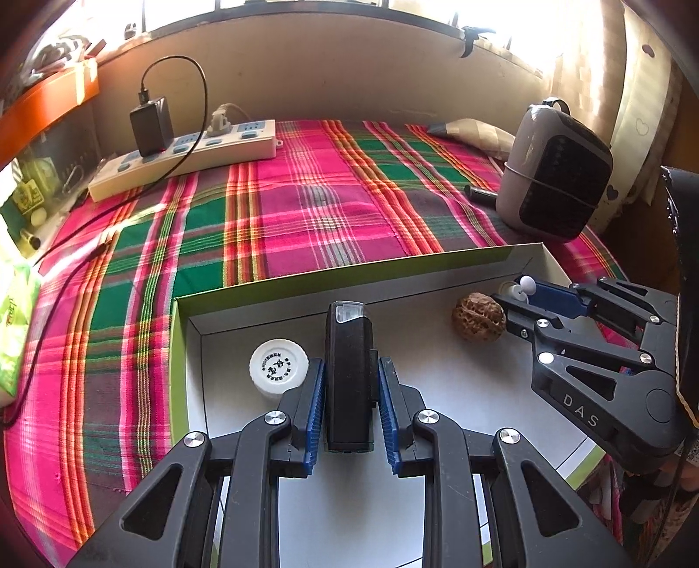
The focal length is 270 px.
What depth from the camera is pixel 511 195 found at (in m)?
0.200

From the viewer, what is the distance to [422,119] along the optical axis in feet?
1.403

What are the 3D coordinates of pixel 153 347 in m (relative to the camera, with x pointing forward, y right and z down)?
(0.124, -0.113, 0.029)

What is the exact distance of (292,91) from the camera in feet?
1.140

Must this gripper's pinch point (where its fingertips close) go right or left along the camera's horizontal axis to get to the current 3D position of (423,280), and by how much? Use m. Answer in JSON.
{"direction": "right", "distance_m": 0.043}

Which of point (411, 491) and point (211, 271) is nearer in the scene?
point (411, 491)

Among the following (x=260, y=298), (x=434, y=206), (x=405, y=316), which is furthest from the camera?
(x=434, y=206)

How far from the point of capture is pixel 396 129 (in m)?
0.358

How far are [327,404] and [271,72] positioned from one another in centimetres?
47.4

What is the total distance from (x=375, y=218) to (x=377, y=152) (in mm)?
139

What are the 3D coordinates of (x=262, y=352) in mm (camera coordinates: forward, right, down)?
(113, -38, 24)

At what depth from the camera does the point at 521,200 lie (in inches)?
7.62

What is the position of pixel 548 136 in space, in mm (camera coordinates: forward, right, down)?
(144, 161, -129)

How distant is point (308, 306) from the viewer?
0.140 meters

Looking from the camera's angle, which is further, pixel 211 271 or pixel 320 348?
pixel 211 271

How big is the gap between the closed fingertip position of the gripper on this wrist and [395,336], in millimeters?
32

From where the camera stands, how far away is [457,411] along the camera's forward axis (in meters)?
0.123

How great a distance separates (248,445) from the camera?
0.212 feet

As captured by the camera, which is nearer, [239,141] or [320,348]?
[320,348]

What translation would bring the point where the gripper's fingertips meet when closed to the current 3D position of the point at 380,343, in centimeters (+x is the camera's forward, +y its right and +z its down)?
(1.1, 1.7, -1.0)

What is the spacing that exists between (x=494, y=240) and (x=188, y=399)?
25.1cm

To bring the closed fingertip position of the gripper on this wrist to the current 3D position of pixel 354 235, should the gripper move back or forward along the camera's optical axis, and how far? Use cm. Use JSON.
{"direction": "forward", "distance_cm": 6.1}

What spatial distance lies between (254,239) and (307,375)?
11.6 cm

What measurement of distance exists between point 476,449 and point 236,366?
0.113 meters

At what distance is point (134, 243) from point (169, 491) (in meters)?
0.206

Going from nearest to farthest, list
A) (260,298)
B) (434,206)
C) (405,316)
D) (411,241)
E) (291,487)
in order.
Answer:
1. (291,487)
2. (260,298)
3. (405,316)
4. (411,241)
5. (434,206)

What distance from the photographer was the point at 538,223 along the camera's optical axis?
0.204 meters
